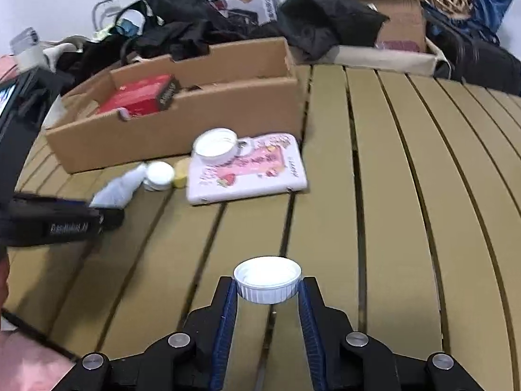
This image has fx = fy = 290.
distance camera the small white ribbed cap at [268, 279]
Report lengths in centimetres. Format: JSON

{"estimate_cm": 11.8}

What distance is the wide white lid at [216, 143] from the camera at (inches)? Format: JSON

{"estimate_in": 10.2}

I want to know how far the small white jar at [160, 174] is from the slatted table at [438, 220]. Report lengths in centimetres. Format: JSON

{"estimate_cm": 26.2}

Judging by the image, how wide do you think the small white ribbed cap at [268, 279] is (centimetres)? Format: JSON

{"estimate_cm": 2.7}

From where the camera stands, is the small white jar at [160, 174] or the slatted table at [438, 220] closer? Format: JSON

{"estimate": "slatted table"}

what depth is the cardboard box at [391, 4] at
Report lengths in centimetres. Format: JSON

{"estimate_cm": 50.5}

